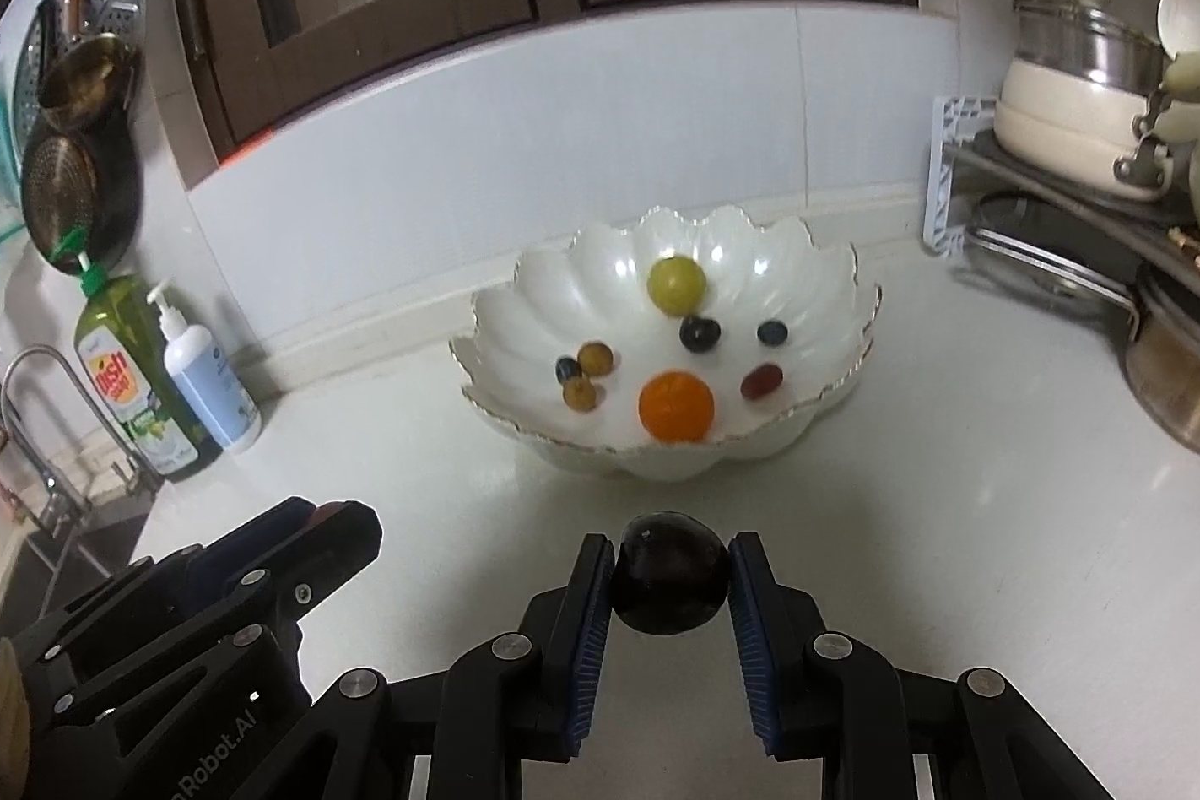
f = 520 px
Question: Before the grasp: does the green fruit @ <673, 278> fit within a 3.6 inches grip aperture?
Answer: Yes

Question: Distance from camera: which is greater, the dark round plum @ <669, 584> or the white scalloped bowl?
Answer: The white scalloped bowl sits farther back.

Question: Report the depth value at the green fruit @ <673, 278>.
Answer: It's about 15.6 inches away.

